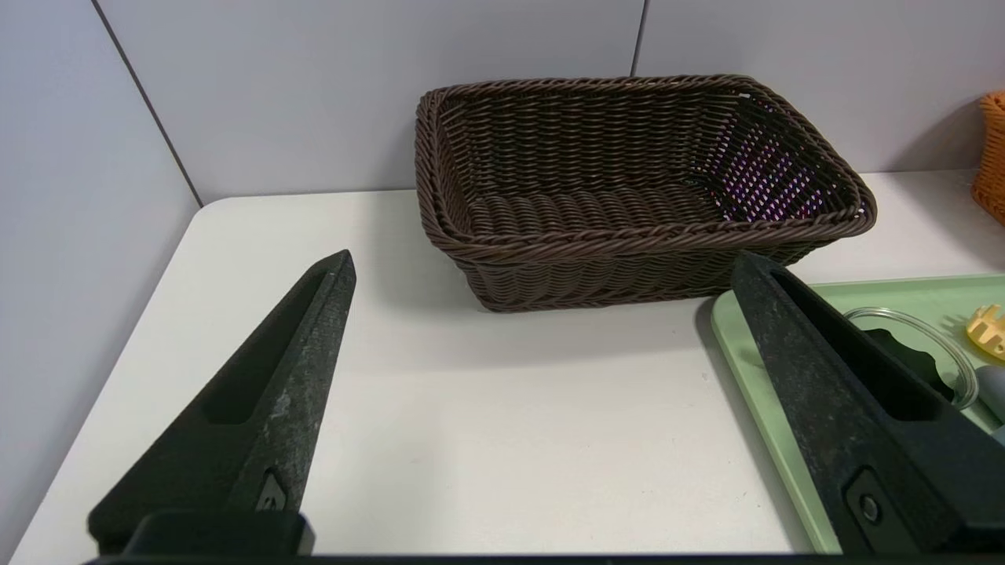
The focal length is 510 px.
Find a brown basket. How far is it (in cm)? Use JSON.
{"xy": [605, 183], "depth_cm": 47.8}
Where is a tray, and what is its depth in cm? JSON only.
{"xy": [940, 300], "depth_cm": 39.1}
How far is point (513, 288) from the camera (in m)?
0.35
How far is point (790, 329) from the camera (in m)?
0.10
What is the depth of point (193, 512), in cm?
6.0
